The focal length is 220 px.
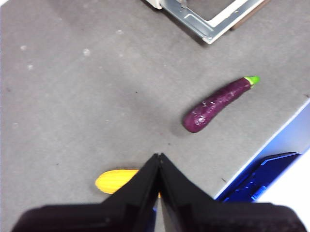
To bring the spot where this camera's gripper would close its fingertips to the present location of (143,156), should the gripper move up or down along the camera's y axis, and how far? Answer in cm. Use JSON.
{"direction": "down", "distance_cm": 4.7}

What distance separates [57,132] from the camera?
48.1cm

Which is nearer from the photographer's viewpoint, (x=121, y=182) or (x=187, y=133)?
(x=121, y=182)

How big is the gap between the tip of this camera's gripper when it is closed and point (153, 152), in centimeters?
30.4

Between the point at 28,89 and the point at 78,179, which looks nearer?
the point at 78,179

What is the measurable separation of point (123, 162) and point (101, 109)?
129 mm

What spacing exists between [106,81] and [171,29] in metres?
0.193

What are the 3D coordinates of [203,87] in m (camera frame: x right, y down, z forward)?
(0.091, -0.058, 0.448)

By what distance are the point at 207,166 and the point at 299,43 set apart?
12.11 inches

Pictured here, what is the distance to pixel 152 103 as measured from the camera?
1.507 feet

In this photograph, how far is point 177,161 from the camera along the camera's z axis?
1.344 ft

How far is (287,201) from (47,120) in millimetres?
498

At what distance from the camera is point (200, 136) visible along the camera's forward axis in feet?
1.365

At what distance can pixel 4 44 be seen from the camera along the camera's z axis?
1.993 feet

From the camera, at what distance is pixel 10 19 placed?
0.638m

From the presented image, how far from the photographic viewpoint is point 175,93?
456 millimetres

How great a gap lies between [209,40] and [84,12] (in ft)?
1.171

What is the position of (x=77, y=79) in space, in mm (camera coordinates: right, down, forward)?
(-190, -88, 518)

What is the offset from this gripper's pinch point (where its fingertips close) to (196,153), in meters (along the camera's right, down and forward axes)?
(0.070, 0.039, 0.284)

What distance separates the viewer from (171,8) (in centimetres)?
49.1

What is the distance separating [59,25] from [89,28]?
9.4 centimetres

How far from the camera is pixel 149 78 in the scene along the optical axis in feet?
1.578

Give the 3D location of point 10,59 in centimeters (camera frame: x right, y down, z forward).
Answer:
(-39.0, -15.0, 58.2)

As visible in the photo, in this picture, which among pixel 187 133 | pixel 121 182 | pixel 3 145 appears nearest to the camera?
pixel 121 182

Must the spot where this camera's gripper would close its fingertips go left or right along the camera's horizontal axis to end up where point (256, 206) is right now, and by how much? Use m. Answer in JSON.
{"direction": "right", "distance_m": 0.024}

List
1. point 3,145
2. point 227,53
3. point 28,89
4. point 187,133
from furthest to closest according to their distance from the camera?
point 28,89, point 3,145, point 227,53, point 187,133

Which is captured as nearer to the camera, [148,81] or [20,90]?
[148,81]
